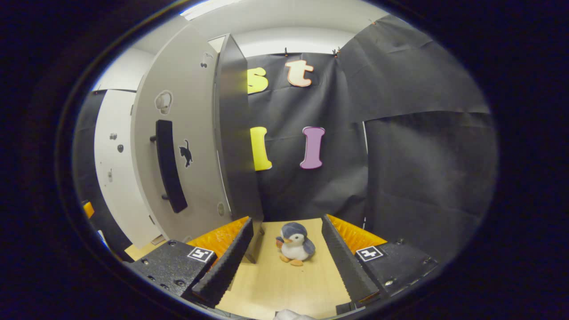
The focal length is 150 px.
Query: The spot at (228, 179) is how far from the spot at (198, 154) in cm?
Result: 12.9cm
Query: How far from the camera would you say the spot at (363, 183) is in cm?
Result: 83.5cm
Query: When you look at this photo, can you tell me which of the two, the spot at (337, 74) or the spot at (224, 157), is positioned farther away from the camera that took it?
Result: the spot at (337, 74)
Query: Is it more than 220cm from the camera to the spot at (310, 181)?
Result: nope
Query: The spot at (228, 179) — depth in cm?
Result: 37.1cm
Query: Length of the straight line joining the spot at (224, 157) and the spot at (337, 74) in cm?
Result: 99.0cm
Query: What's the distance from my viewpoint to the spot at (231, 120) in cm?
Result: 42.3cm
